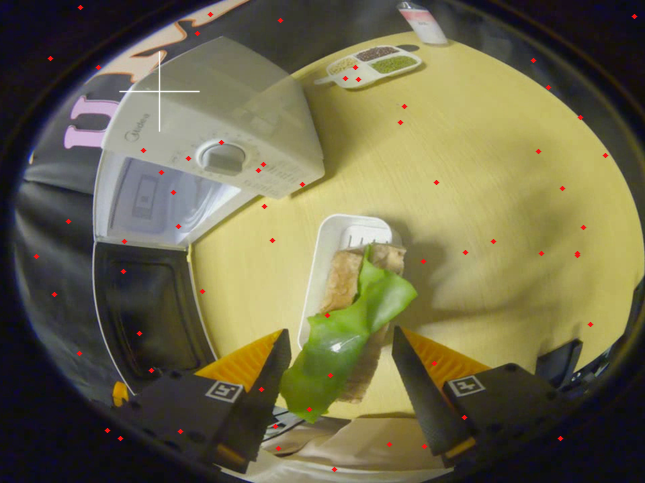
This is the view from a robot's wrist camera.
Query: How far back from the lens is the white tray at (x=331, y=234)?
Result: The camera is 225 millimetres from the white tray at (x=331, y=234).
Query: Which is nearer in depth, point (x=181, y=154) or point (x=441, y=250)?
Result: point (x=181, y=154)
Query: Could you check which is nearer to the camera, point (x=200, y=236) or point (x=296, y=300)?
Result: That's point (x=296, y=300).
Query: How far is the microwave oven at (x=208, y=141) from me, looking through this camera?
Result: It's roughly 144 millimetres from the lens.
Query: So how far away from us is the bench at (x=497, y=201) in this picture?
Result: It's 158 millimetres away.
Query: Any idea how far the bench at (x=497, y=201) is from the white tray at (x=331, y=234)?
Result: Estimated: 180 millimetres.
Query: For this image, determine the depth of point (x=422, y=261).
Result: Roughly 197 millimetres.
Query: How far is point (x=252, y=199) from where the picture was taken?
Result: It's roughly 344 millimetres from the lens.
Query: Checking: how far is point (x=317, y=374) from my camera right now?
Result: Estimated at 106 millimetres.
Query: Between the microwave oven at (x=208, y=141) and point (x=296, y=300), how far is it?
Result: roughly 233 millimetres
